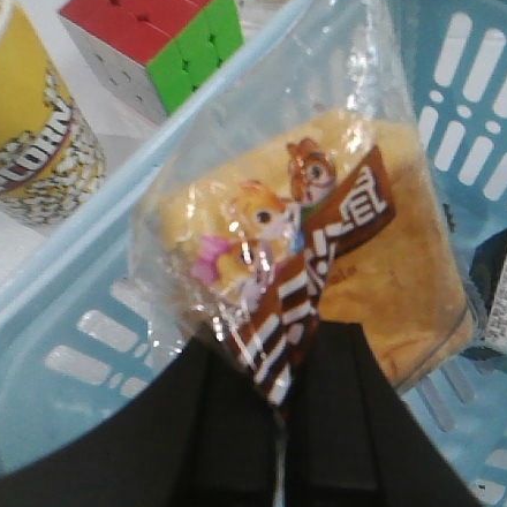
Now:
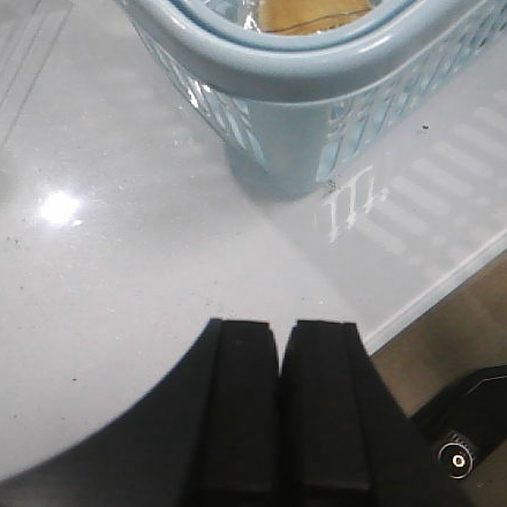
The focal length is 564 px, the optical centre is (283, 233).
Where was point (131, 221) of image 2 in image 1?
out of view
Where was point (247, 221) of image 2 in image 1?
out of view
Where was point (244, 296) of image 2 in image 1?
out of view
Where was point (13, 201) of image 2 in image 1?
out of view
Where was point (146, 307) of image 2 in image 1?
out of view
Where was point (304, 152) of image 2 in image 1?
out of view
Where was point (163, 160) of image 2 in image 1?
out of view
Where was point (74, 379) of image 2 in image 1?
out of view
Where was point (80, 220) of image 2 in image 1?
out of view
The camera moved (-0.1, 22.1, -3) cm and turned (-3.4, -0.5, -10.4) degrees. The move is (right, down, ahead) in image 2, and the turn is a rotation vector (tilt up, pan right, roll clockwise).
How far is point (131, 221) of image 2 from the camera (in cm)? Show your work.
Match in image 1: out of view, so can't triangulate
Depth by eye ≈ 36.3 cm
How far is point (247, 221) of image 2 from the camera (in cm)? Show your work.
Match in image 1: out of view, so can't triangulate
Depth by eye ≈ 36.1 cm
